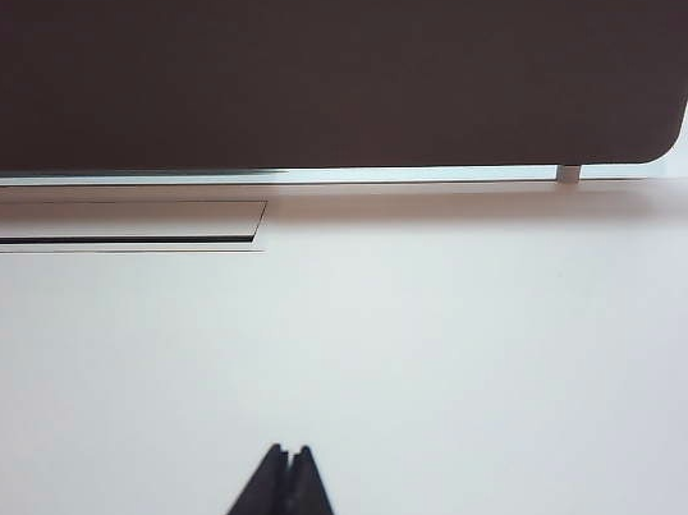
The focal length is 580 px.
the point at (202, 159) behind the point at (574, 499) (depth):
0.335 meters
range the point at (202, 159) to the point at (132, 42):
0.129 meters
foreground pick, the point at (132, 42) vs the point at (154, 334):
the point at (154, 334)
